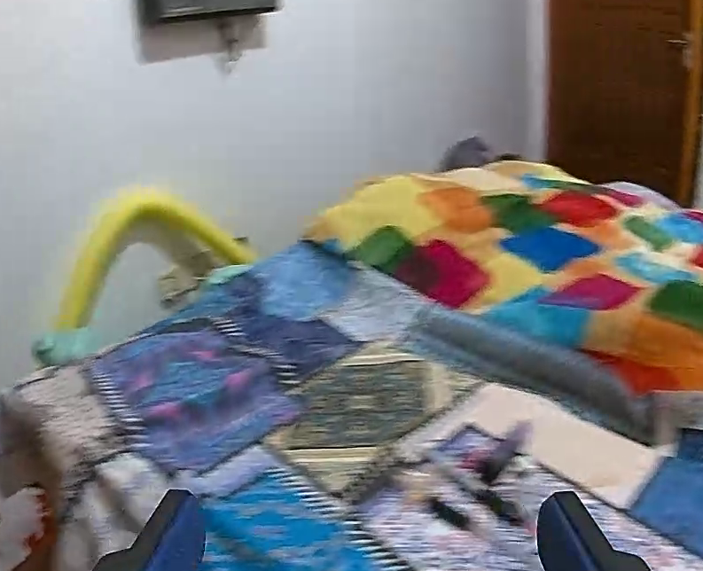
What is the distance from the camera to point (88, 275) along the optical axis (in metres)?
1.248

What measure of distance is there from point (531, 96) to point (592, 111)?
1.187 feet

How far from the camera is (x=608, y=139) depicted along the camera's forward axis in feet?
8.688

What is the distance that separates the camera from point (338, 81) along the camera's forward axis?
70.04 inches

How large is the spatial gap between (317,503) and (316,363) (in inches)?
9.55

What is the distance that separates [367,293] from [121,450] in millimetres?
501

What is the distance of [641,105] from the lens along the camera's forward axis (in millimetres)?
2449

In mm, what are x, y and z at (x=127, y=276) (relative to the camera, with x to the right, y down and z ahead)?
(-594, -38, 1372)

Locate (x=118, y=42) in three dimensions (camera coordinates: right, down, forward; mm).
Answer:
(-574, -623, 1184)

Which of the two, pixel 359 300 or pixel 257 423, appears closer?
pixel 257 423

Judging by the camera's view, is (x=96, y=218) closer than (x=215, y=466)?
No

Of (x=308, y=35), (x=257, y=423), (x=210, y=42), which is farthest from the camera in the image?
(x=308, y=35)

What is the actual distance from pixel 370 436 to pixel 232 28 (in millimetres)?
1297

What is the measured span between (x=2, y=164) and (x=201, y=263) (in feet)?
2.158

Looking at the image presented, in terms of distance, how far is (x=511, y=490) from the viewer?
0.461 m

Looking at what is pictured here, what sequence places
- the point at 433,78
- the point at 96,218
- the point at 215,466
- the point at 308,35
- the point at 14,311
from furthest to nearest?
1. the point at 433,78
2. the point at 308,35
3. the point at 96,218
4. the point at 14,311
5. the point at 215,466

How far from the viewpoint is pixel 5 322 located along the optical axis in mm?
1130

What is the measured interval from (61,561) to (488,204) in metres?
0.901

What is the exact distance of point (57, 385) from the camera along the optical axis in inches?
25.16

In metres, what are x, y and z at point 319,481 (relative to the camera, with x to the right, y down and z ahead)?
(-0.031, 0.188, 0.502)

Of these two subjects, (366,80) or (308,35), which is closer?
(308,35)

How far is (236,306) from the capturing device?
2.746 feet

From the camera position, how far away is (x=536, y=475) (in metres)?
0.475
